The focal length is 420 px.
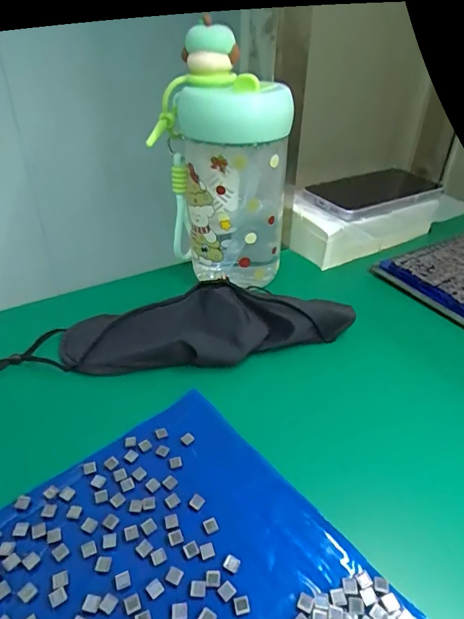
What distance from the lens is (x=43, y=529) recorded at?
20.5 centimetres

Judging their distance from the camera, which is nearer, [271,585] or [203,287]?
[271,585]

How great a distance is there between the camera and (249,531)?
20.5 centimetres

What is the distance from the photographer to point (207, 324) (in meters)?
0.303

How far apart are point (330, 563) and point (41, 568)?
13.0 cm

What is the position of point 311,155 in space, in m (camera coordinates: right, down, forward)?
(0.078, -0.152, 0.415)

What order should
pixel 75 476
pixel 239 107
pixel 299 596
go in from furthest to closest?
pixel 239 107 → pixel 75 476 → pixel 299 596

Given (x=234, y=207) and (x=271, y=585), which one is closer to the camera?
(x=271, y=585)

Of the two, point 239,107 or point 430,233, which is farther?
point 430,233

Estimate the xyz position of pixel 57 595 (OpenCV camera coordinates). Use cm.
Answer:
(-7.5, 12.2, 18.0)

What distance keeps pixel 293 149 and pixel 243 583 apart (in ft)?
1.098

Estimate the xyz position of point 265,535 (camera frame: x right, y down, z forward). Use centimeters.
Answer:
(1.6, 10.9, 20.3)

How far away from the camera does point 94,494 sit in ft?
0.714

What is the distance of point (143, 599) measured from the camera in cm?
18.0

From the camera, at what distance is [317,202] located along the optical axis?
421 millimetres

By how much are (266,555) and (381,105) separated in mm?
439

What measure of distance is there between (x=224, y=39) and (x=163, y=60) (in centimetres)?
4.9

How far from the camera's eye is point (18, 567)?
19.0 cm

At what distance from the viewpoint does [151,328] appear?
0.304 meters

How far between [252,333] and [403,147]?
0.347 metres

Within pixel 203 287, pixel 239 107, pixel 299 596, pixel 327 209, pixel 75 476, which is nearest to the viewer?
pixel 299 596

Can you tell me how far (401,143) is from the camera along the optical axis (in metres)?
0.494

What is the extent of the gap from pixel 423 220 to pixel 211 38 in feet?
0.968
